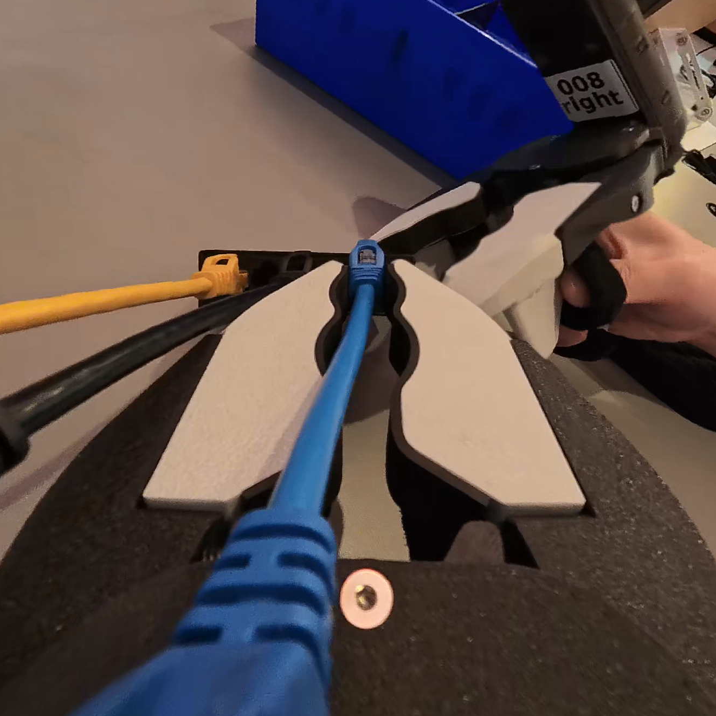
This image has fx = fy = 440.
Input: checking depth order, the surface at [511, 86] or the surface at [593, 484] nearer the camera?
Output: The surface at [593, 484].
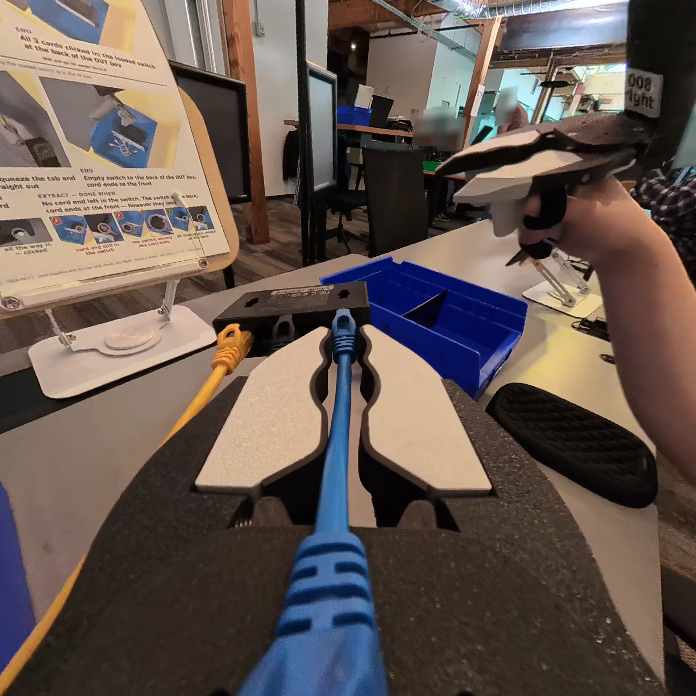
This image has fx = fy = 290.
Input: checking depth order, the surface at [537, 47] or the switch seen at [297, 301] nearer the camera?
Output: The switch seen at [297, 301].
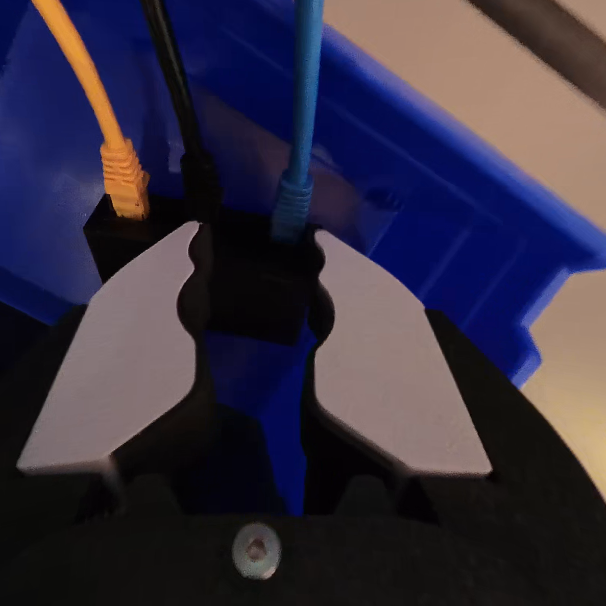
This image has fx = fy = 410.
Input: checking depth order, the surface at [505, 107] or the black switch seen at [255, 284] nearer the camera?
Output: The black switch seen at [255, 284].
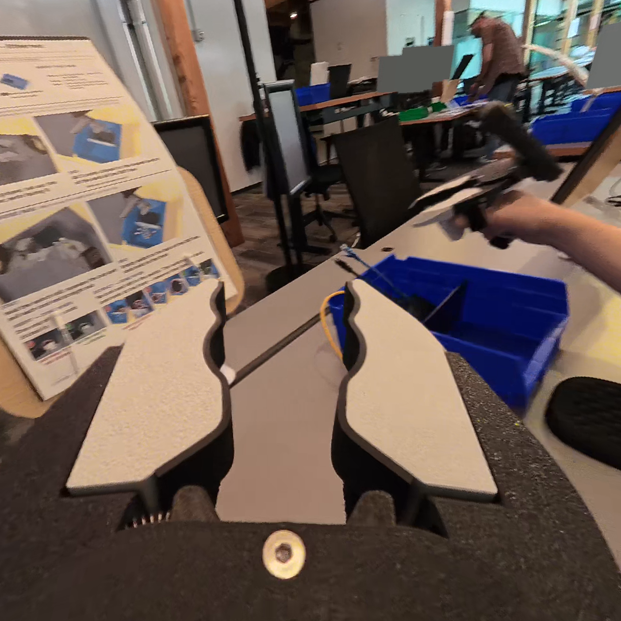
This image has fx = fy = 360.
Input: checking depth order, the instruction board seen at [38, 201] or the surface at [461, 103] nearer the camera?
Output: The instruction board seen at [38, 201].
